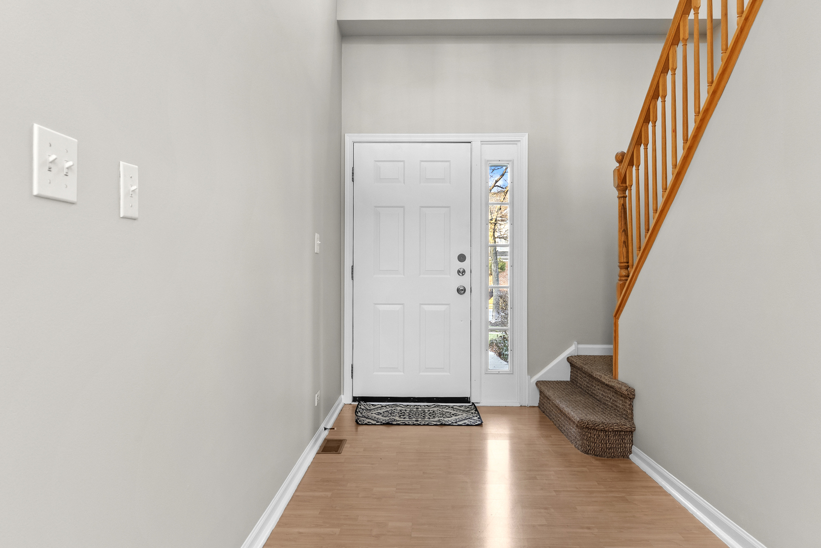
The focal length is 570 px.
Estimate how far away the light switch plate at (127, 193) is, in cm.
121.1
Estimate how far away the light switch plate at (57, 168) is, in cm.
97.0
